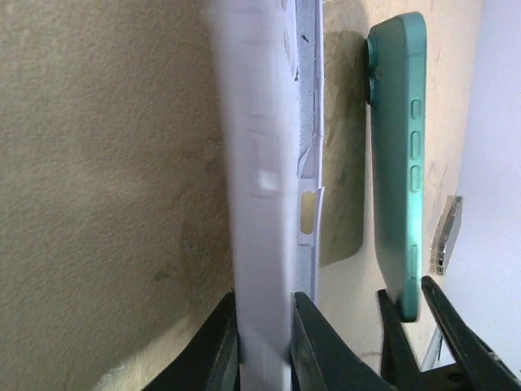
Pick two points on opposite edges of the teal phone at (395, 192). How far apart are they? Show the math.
Real size ≈ 13.4 cm
Opposite edges: (395, 17), (395, 302)
Size in the image = 302 − 17 = 285 px
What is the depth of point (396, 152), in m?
0.142
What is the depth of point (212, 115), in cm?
9.4
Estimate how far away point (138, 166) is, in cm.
7.8
